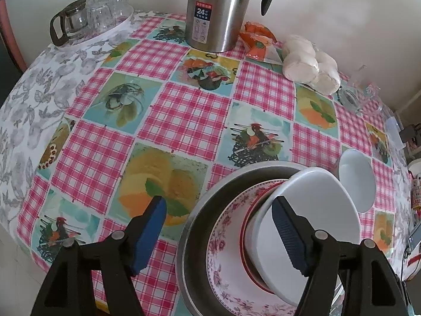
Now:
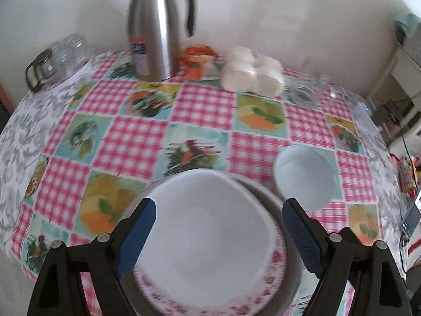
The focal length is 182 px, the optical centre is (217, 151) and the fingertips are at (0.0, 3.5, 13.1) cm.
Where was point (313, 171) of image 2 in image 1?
[362, 177]
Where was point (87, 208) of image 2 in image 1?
[129, 188]
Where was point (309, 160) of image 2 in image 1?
[361, 166]
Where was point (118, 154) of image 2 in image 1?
[171, 126]
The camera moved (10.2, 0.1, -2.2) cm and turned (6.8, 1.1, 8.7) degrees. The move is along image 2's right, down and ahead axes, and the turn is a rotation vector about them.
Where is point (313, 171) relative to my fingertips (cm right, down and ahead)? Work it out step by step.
Same point in image 1: (362, 177)
Lens distortion: too large to triangulate
Depth by eye ≈ 28.4 cm
Right of the camera ≈ 16.7 cm
Down from the camera ≈ 3.5 cm
Offset = (right, down, depth) - fingertips = (16.7, 3.5, 28.4) - (0.0, 3.5, 13.1) = (16.7, 0.0, 15.3) cm
Would the fingertips close on that exact spot? no
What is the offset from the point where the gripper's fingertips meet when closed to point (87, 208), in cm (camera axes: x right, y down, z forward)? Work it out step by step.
Same point in image 1: (129, 188)
Lens distortion: too large to triangulate
Depth by eye ≈ 23.6 cm
Right of the camera ≈ -21.8 cm
Down from the camera ≈ 9.5 cm
Offset = (right, down, depth) - fingertips = (-21.8, 9.5, 23.6) - (0.0, 3.5, 13.1) = (-21.8, 6.0, 10.5) cm
Would the fingertips close on that exact spot? no
